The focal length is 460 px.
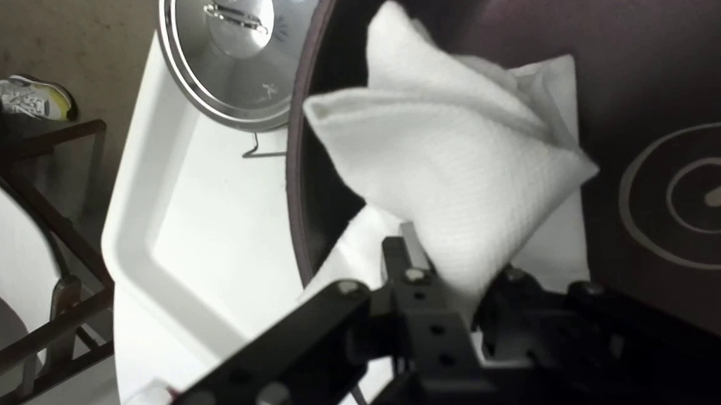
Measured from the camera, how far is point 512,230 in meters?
0.13

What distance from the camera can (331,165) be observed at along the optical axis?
0.20 metres

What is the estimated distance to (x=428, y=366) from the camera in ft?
0.28

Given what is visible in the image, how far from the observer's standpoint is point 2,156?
1.29 metres

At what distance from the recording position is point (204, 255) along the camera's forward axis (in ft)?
1.03

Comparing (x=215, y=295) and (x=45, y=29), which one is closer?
(x=215, y=295)

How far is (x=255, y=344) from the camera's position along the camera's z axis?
0.10 metres

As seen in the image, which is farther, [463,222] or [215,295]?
[215,295]

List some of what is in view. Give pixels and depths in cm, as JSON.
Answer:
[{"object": "cloth", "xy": [442, 153], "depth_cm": 13.9}]

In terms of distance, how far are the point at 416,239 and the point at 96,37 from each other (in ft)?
5.27

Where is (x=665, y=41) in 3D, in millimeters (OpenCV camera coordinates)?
(111, -59, 171)

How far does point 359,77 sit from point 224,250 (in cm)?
16.6

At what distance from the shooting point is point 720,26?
164 millimetres

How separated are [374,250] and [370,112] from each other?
0.177 feet

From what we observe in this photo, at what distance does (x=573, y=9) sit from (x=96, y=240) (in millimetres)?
1895

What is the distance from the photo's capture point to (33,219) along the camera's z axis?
1.04 metres

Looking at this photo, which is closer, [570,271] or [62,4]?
[570,271]

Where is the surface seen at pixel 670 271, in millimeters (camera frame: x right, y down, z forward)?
(125, 28, 190)
